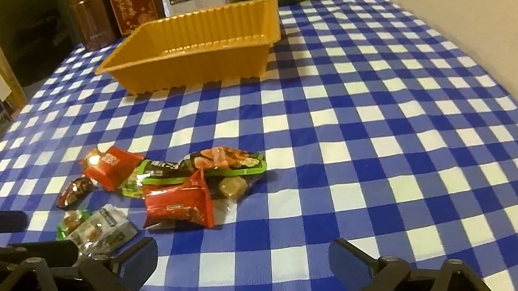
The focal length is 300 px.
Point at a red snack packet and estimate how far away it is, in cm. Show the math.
Location: (188, 202)
Edges: (144, 199), (211, 199)
Size in the image = 211 - 144 = 67 px
Actual size ~ 5.7 cm
Distance = focal length * actual size / size in the image = 300 * 5.7 / 67 = 25.5 cm
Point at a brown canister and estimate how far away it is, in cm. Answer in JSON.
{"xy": [88, 0], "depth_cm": 57.0}
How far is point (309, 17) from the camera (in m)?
0.558
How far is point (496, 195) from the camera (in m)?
0.208
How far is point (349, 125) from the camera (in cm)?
30.9
